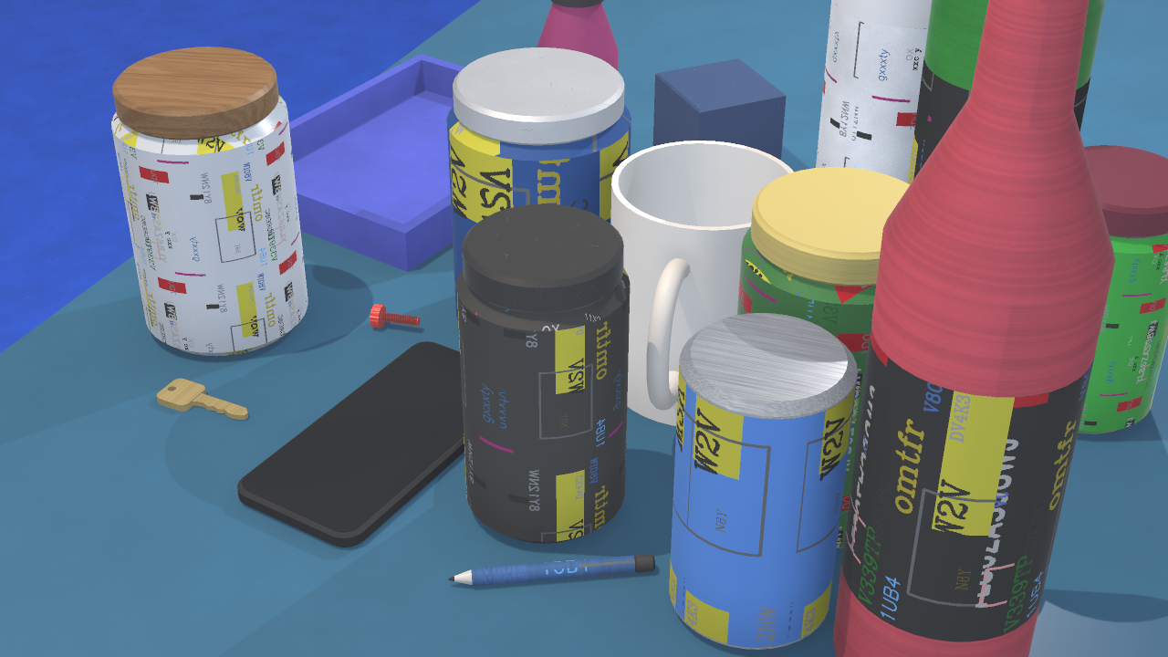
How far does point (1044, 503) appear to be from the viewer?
21.81 inches

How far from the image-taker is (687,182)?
2.545ft

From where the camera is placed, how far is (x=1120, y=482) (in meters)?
0.72

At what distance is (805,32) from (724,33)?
59mm

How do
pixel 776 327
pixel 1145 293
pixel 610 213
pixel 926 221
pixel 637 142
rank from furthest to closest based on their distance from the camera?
pixel 637 142
pixel 610 213
pixel 1145 293
pixel 776 327
pixel 926 221

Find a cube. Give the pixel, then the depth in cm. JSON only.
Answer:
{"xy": [719, 107], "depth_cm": 91.6}

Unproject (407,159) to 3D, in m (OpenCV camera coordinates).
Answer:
(-0.108, -0.104, 0.977)

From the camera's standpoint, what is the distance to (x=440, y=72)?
3.428ft

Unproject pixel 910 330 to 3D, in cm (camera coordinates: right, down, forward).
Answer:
(10.8, 0.1, 52.4)

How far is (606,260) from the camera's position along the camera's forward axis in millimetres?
624

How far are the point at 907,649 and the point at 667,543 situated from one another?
5.14 inches

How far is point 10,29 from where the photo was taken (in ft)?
9.18

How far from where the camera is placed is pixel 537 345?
0.62m

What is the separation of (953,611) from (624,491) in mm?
174

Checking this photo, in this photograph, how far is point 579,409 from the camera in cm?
64.3

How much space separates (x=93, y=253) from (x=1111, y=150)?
169.2 centimetres

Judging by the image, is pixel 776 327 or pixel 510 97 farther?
pixel 510 97

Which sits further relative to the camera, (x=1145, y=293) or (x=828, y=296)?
(x=1145, y=293)
